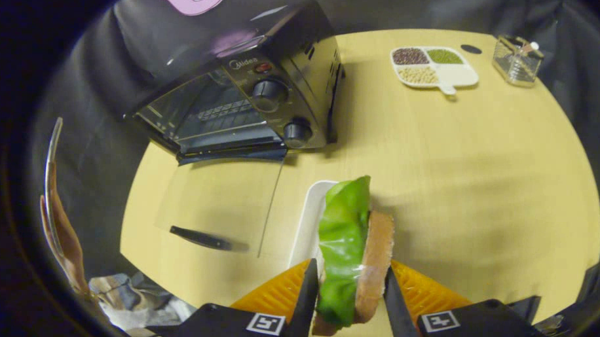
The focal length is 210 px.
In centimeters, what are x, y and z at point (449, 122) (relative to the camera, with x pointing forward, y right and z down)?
(25.6, 21.7, -8.3)

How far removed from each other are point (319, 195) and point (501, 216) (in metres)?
0.24

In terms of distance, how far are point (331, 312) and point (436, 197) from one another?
0.21m

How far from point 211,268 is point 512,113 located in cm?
58.9

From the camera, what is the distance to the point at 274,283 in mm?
107

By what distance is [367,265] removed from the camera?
102mm

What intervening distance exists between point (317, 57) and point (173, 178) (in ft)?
1.32

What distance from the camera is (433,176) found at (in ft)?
0.77

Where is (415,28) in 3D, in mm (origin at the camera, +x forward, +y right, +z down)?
(422, 291, -476)

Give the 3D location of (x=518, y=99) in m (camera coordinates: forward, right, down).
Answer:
(0.220, 0.389, -0.163)

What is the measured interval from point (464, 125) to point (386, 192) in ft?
0.57

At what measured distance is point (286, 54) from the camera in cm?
19.2

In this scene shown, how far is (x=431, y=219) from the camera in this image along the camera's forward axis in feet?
0.70

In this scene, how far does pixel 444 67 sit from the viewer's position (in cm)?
29.9

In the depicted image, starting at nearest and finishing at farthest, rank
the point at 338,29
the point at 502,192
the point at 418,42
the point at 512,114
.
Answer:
the point at 502,192 → the point at 512,114 → the point at 418,42 → the point at 338,29

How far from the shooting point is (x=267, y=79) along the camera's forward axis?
194 millimetres

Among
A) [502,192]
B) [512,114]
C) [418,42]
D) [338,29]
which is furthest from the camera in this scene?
[338,29]

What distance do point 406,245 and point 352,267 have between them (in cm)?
14.7

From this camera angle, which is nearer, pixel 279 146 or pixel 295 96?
pixel 295 96

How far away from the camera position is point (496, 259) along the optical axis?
0.500 feet

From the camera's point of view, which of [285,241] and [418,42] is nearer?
[285,241]

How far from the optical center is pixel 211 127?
373 millimetres

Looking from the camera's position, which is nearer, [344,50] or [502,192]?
[502,192]
